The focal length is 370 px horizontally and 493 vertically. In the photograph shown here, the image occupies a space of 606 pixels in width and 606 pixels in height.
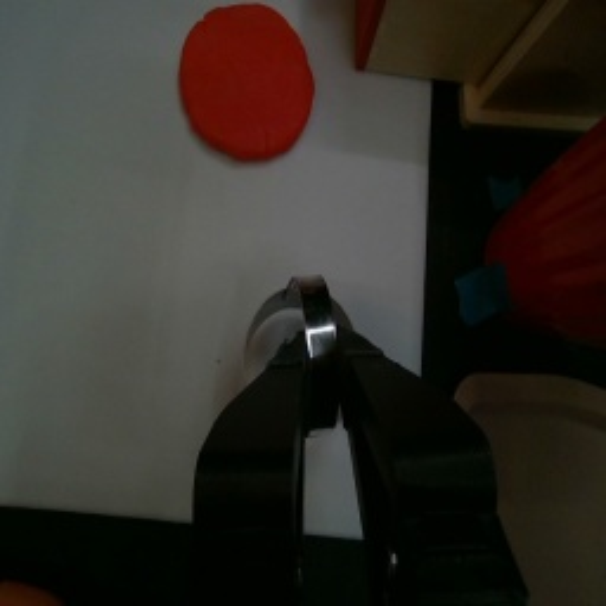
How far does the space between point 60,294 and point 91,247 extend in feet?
0.09

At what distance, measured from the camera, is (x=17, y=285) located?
0.700 ft

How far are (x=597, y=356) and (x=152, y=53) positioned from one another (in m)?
0.33

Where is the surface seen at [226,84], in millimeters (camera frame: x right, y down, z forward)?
(-46, -102, 228)

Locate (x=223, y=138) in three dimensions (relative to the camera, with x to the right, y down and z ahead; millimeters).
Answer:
(-47, -75, 225)

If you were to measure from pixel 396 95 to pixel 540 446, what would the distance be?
197 millimetres

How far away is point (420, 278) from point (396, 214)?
0.114 ft

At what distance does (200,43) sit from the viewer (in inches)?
9.05

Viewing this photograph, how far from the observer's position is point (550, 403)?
0.23 metres

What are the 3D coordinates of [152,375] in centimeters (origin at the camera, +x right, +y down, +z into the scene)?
(-8.6, 3.1, 21.6)

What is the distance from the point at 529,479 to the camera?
231mm

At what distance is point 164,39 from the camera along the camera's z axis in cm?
24.2

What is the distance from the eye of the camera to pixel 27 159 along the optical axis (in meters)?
0.22

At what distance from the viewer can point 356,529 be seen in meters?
0.22

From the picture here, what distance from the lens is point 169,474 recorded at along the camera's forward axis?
211mm

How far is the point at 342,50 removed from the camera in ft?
0.84

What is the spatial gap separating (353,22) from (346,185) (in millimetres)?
89
